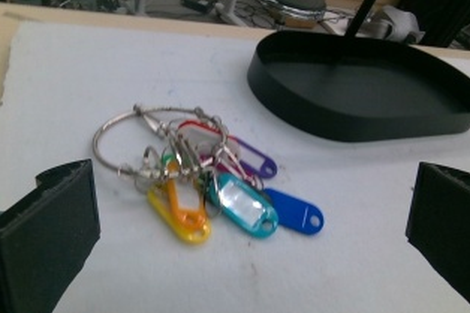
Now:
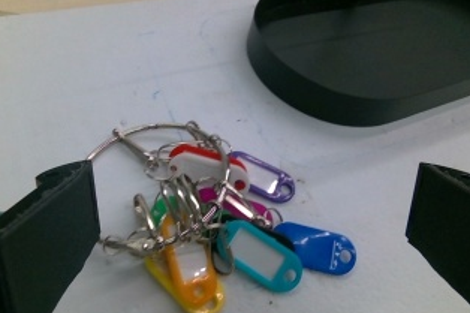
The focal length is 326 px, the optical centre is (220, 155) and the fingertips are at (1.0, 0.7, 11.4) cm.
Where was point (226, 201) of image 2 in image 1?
[220, 163]
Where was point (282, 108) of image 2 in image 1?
[271, 118]
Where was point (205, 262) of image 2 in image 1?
[198, 204]
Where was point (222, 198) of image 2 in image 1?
[219, 155]
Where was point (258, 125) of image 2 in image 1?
[251, 125]
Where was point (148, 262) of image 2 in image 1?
[151, 196]
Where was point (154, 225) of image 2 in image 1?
[161, 164]
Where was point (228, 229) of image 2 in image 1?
[220, 180]
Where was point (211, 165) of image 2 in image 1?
[212, 137]
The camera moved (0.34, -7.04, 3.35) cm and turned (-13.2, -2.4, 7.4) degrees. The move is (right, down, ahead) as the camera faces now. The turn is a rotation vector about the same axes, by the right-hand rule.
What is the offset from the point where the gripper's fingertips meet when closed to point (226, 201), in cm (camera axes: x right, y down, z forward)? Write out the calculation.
Same point in image 1: (220, 163)
Lens distortion: small
Corrected for the turn = (220, 163) rotated by (13.2, 2.4, -7.4) degrees = (230, 86)
Parallax in y = 86 - 201 = -115 px
Pixels from centre = 86 - 155 = -69 px
Depth = (focal length * move down - pixels from centre * move ahead) / parallax = (326 * (-7.04) - (-69) * 3.35) / (-115) = (-2295.04 - (-231.15)) / (-115) = -2063.89 / (-115) = 17.9 cm
Right of the camera = (x - centre x) * depth / focal length = (226 - 220) * 17.9 / 326 = 0.3 cm
Down from the camera = (y - centre y) * depth / focal length = (201 - 155) * 17.9 / 326 = 2.5 cm
Offset = (right, down, depth) - fingertips = (0.3, 2.5, 17.9) - (1.0, 0.7, 11.4) = (-0.7, 1.8, 6.5) cm
Between the fingers? no
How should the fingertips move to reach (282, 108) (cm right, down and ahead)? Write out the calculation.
Same point in image 1: (271, 118)
Lens distortion: small
Corrected for the turn = (271, 118) rotated by (13.2, 2.4, -7.4) degrees = (278, 30)
Parallax in y = 30 - 108 = -78 px
Pixels from centre = 30 - 155 = -125 px
Depth = (focal length * move down - pixels from centre * move ahead) / parallax = (326 * (-7.04) - (-125) * 3.35) / (-78) = (-2295.04 - (-418.75)) / (-78) = -1876.29 / (-78) = 24.1 cm
Right of the camera = (x - centre x) * depth / focal length = (282 - 220) * 24.1 / 326 = 4.6 cm
Down from the camera = (y - centre y) * depth / focal length = (108 - 155) * 24.1 / 326 = -3.5 cm
Offset = (right, down, depth) - fingertips = (4.6, -3.5, 24.1) - (1.0, 0.7, 11.4) = (3.6, -4.2, 12.7) cm
Between the fingers? no
